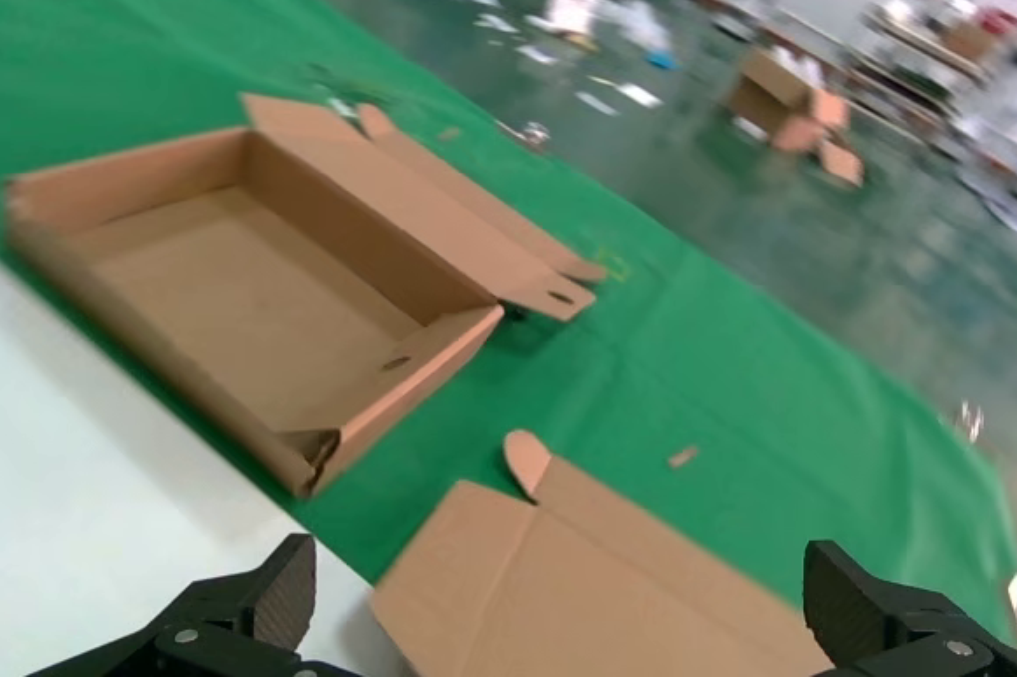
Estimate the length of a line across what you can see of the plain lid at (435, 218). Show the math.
Physical span: about 31.7 cm
Endpoints: (262, 96), (573, 315)
Span in pixels = sqrt((573 - 262)^2 + (315 - 96)^2) = 380 px
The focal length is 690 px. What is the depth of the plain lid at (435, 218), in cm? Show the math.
Depth = focal length * physical span / span in pixels = 690 * 31.7 / 380 = 57.6 cm
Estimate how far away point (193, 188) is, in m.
0.502
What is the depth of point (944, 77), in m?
4.856
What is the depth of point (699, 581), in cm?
42.2
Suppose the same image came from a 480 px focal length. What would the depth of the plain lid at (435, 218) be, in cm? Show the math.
Depth = focal length * physical span / span in pixels = 480 * 31.7 / 380 = 40.0 cm
